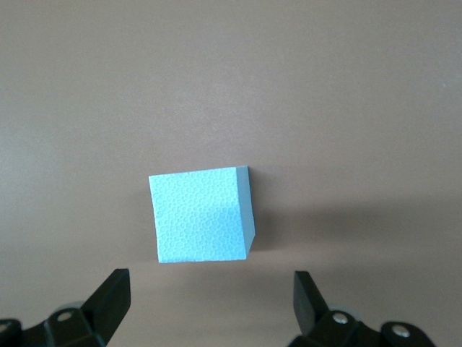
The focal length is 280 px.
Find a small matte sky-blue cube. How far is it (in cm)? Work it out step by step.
Pixel: (203, 207)
Edges: (198, 171), (207, 260)
Span in the image = √((207 - 198)² + (260 - 171)²) = 89 px
Real span ≈ 5.8 cm
Depth = focal length × real span / span in the image = 280 × 5.8 / 89 = 18.2 cm
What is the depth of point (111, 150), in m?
0.256
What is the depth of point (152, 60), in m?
0.245
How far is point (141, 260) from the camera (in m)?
0.255
